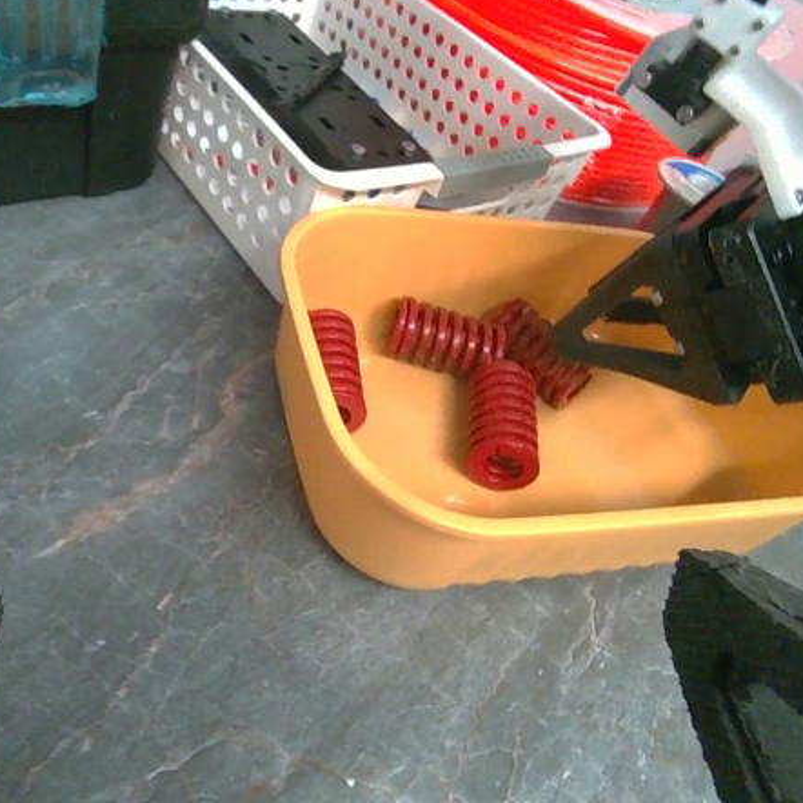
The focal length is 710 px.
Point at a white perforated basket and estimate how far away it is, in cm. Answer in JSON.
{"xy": [465, 102], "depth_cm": 46.2}
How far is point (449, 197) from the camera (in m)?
0.352
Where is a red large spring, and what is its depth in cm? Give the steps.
Pixel: (435, 338)
Edge pixels: (395, 325), (497, 357)
Span in pixels = sqrt((497 - 395)^2 + (357 - 325)^2) = 107 px
True span: about 5.0 cm
Distance from the camera = focal length * true span / span in pixels = 710 * 5.0 / 107 = 33.2 cm
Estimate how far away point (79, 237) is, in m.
0.352
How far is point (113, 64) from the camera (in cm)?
31.8
